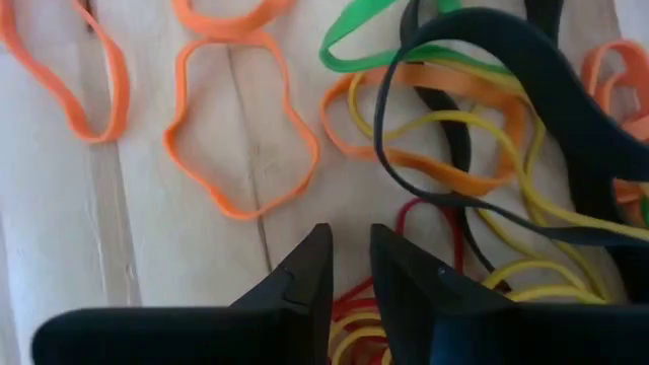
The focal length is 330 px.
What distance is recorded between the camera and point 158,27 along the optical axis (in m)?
0.114

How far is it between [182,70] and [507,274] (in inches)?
4.96

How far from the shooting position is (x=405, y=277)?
7.4 centimetres

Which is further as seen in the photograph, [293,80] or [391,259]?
[293,80]

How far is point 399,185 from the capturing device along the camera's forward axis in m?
0.109

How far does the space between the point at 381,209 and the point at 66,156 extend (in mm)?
110

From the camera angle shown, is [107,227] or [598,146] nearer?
[598,146]

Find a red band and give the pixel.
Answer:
(350, 297)

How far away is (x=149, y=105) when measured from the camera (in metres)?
0.112

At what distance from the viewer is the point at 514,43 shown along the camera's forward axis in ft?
0.295

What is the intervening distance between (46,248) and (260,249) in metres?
0.074

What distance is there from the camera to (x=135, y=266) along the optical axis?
0.110 metres

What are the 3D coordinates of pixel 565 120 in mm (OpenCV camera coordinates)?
(70, -18, 94)

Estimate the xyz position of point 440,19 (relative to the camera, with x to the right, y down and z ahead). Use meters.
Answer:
(0.031, -0.042, 0.085)

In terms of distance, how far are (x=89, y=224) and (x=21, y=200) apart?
2.5cm

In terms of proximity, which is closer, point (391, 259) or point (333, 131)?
point (391, 259)

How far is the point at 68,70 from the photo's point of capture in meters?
0.113

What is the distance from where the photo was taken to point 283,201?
0.357 ft
